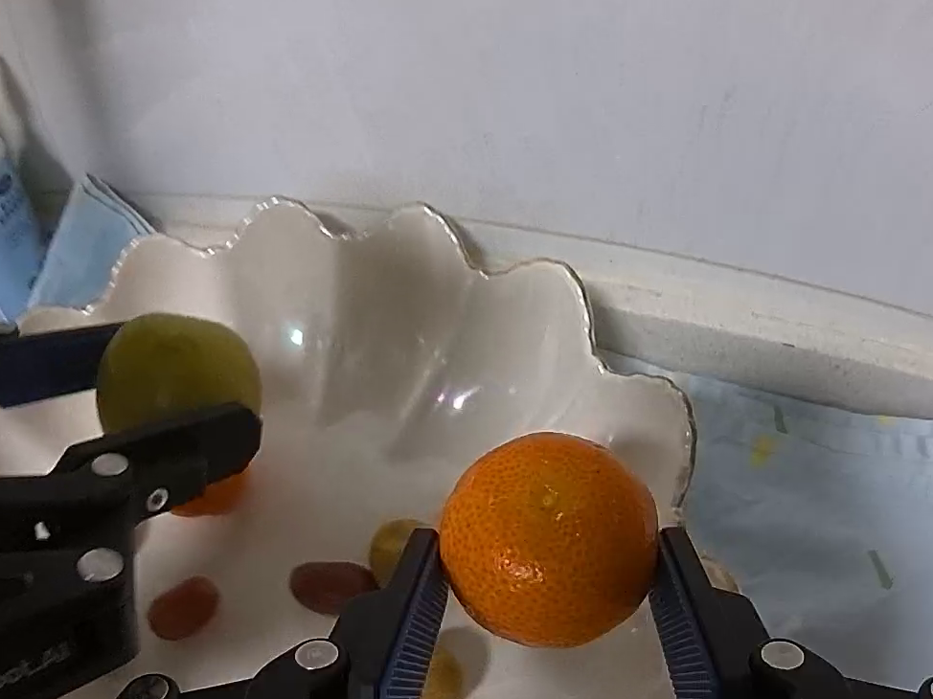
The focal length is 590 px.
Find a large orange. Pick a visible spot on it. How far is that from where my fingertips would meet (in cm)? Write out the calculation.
Where the fingertips would meet: pixel (552, 545), depth ≈ 12.9 cm
Large orange: pixel (547, 529), depth ≈ 10.3 cm
Ahead = object depth − fingertip depth = 10.3 − 12.9 = -2.6 cm
Right of the fingertips ≈ -0.1 cm
Down from the fingertips ≈ -1.0 cm
Distance = √(ahead² + right² + down²) = √((-2.6)² + (-0.1)² + (-1.0)²) = 2.8 cm
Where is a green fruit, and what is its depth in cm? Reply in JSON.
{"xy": [164, 366], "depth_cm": 12.5}
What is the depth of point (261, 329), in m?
0.224
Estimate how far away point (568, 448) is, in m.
0.116
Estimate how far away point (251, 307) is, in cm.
22.2
